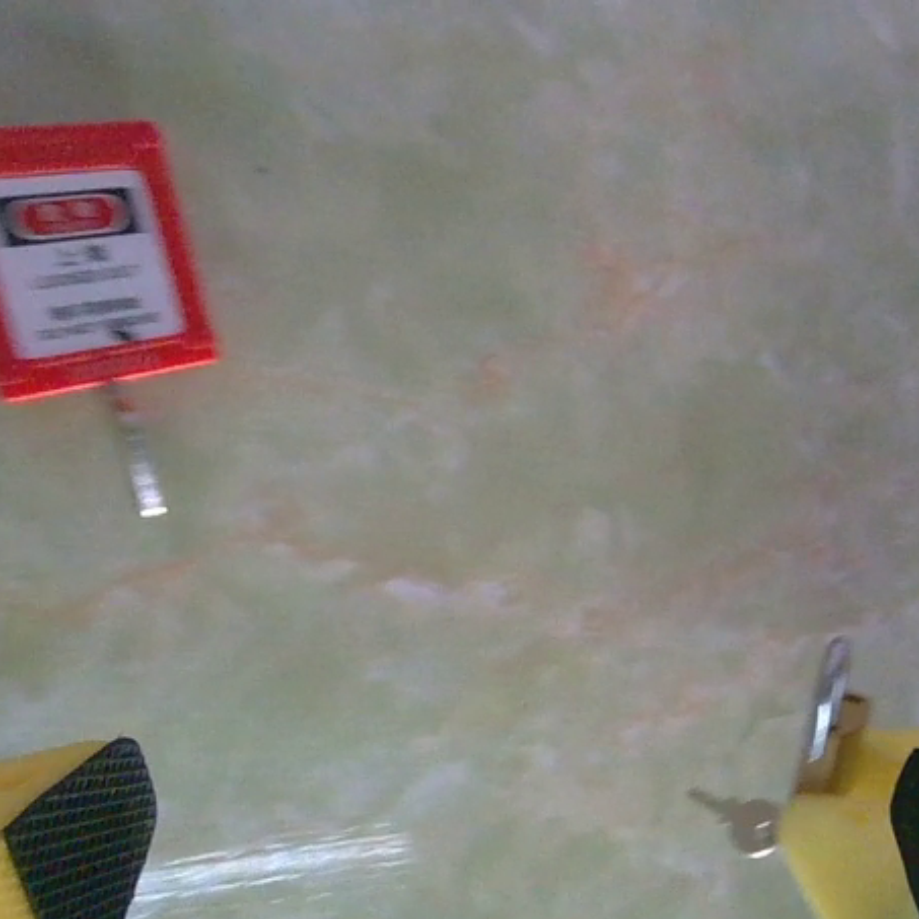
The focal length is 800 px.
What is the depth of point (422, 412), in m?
0.201
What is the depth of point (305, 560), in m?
0.189
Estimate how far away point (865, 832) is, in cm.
16.6
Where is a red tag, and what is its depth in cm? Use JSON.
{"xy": [57, 214], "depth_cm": 13.8}
